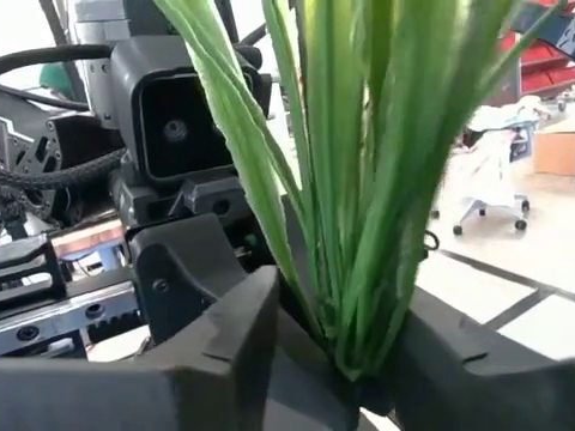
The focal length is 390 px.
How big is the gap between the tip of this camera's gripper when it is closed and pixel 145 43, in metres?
0.118

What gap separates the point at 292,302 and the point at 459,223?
115.49 inches

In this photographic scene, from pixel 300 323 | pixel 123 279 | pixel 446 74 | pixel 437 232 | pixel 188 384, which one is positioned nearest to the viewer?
pixel 188 384

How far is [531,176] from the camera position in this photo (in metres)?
3.335

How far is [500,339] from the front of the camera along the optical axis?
0.065m

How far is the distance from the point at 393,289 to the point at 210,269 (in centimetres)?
5.7

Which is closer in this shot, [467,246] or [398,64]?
[398,64]

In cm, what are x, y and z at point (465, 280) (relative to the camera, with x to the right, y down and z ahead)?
(96.0, 35.2, 207.1)

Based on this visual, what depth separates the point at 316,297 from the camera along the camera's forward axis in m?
0.097

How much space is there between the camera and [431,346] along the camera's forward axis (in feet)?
0.226

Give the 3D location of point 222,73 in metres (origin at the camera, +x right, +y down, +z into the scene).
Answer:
(-0.016, -0.035, 0.095)

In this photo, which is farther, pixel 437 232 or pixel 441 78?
pixel 437 232

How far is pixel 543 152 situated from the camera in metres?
3.192

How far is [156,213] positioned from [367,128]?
0.344 ft

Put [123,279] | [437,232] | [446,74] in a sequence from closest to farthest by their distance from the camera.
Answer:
1. [446,74]
2. [123,279]
3. [437,232]

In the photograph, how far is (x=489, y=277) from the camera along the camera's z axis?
6.671ft

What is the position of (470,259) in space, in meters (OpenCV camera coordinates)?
(1.074, 0.257, 2.259)

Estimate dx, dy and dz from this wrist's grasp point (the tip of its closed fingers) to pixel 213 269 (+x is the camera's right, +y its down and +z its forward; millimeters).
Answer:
(-34, -4, 8)

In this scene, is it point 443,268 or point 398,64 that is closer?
point 398,64

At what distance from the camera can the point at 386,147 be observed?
7.5 cm

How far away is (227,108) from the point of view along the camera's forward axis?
9.7cm

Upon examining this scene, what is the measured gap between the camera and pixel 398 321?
82 millimetres

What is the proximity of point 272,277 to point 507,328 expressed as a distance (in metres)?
1.859

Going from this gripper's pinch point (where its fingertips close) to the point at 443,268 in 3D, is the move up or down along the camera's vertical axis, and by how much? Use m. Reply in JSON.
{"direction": "down", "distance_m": 0.294}

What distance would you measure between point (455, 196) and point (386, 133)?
2.961 m

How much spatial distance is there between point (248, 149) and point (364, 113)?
1.31 inches

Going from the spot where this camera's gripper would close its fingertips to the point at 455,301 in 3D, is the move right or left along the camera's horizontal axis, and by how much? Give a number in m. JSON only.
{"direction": "right", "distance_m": 0.829}
